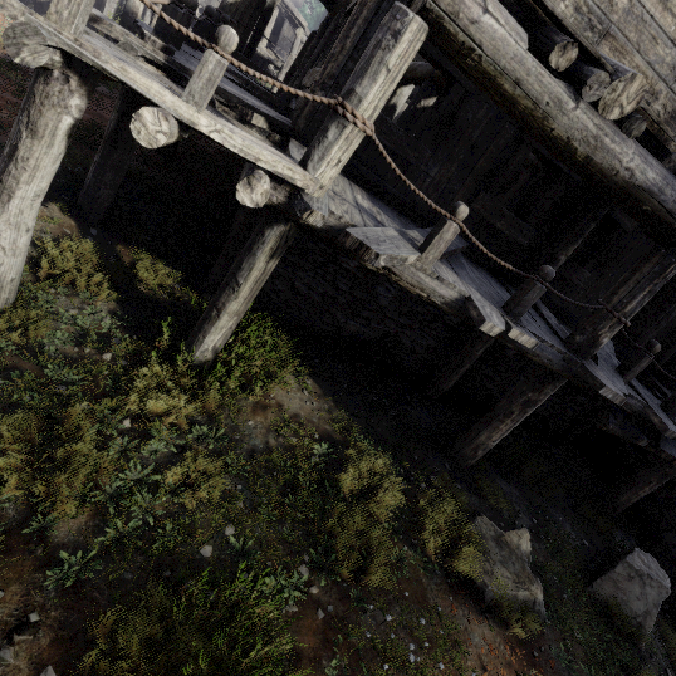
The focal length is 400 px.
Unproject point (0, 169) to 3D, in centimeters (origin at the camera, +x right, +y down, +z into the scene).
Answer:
(-321, -161, 369)

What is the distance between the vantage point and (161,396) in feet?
14.6

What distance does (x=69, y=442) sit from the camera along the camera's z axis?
12.1ft

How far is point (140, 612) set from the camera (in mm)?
2917

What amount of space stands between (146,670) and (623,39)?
9467 mm

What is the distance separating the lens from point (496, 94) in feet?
13.8

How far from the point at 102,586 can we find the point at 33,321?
3.12 m

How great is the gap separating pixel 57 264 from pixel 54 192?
62.6 inches

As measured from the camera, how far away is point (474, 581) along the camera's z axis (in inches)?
195

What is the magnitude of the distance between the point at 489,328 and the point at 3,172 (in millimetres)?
5192

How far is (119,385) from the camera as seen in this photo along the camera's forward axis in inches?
178

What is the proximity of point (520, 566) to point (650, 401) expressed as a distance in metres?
3.92

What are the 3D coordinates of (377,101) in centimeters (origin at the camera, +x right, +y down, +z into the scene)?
(37, -229, 391)

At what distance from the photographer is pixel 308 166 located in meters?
4.08

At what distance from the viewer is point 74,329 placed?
4863 mm

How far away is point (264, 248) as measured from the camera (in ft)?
14.3

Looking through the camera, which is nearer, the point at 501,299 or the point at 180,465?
the point at 180,465

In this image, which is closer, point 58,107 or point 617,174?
point 58,107

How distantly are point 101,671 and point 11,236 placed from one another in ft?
13.0

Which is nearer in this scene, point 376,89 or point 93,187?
point 376,89

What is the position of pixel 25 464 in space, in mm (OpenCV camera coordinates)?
(-2764, 1115, 3431)

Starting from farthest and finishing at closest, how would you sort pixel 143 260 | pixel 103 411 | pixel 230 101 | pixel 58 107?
pixel 143 260
pixel 230 101
pixel 103 411
pixel 58 107

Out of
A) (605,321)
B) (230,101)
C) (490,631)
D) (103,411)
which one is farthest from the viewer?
(605,321)
